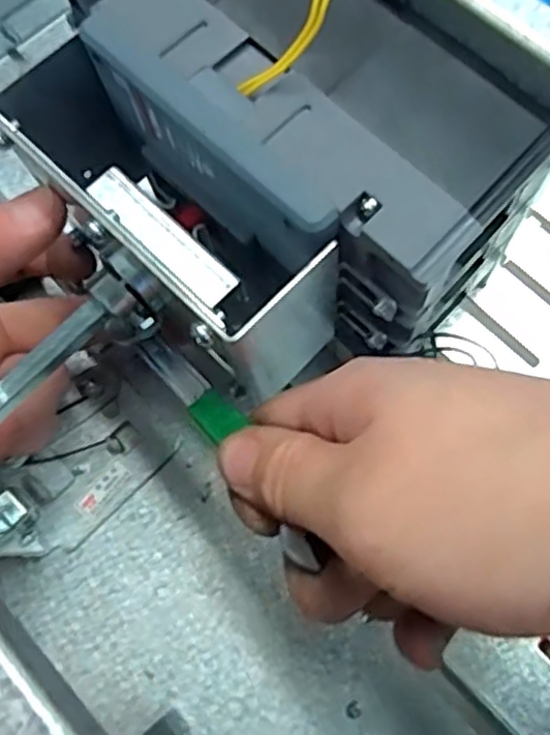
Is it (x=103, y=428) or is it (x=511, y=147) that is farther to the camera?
(x=103, y=428)

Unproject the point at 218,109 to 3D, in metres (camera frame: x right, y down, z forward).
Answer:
(-0.016, -0.075, 0.201)

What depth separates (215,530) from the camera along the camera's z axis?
30.2 cm

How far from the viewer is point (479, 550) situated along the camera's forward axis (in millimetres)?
147

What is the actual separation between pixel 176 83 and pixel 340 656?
218 mm

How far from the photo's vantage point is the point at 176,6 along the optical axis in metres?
0.208

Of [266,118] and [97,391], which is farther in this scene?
[97,391]

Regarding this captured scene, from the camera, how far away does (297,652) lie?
0.946 ft

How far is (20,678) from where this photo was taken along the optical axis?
138 mm

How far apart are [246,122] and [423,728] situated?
0.746ft

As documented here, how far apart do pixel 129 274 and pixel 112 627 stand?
5.71 inches

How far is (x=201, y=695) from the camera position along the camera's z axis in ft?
0.947

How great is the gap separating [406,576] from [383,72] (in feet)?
0.455

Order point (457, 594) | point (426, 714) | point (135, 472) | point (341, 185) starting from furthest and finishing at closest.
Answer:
point (135, 472)
point (426, 714)
point (341, 185)
point (457, 594)

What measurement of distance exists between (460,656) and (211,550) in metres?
0.106

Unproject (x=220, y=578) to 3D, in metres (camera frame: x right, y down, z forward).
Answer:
(-0.021, 0.083, 0.298)

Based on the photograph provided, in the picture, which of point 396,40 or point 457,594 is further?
point 396,40

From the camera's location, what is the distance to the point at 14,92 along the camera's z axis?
0.216 m

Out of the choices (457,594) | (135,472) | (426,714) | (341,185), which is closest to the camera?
(457,594)

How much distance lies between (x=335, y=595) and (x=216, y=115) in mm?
139

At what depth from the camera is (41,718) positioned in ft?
0.447

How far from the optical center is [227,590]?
11.67 inches

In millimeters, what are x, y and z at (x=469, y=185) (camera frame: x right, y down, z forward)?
(54, -51, 189)
